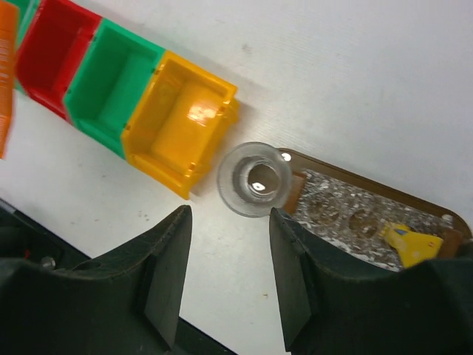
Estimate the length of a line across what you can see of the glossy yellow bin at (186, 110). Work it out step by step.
Actual size ≈ 17.5 cm
Edge pixels: (152, 176), (208, 72)
Size in pixels = √((208 - 152)² + (176 - 72)²) = 118 px
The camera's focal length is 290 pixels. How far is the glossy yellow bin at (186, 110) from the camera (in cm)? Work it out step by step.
Distance from the camera = focal length × actual size / size in pixels = 290 × 17.5 / 118 = 43.0 cm
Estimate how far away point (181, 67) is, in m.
0.412
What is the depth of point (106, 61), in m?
0.468
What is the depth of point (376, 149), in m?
0.415
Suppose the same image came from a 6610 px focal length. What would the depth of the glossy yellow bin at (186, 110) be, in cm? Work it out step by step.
Distance from the camera = focal length × actual size / size in pixels = 6610 × 17.5 / 118 = 980.3 cm
